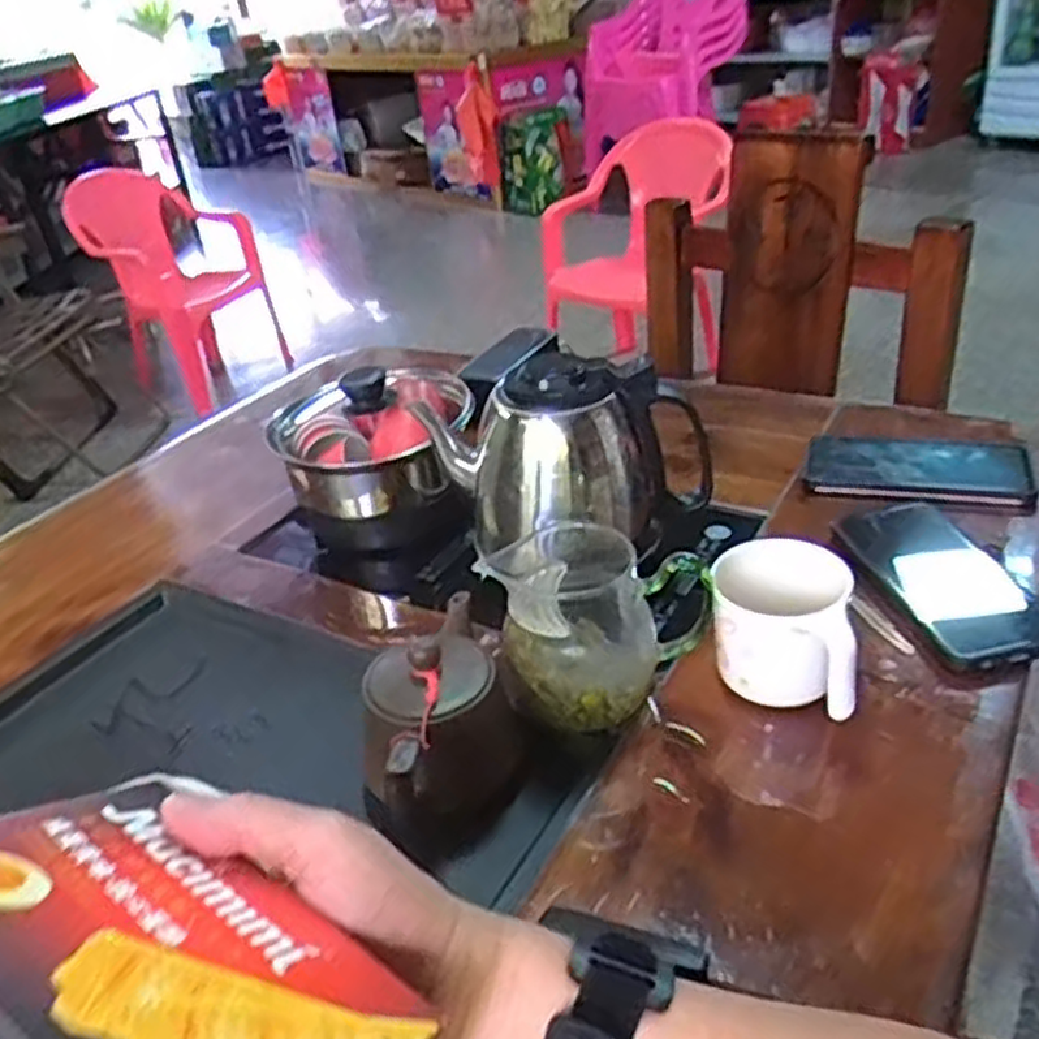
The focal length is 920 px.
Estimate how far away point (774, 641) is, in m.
0.482
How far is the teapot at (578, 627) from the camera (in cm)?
52.7
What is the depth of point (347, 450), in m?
0.672
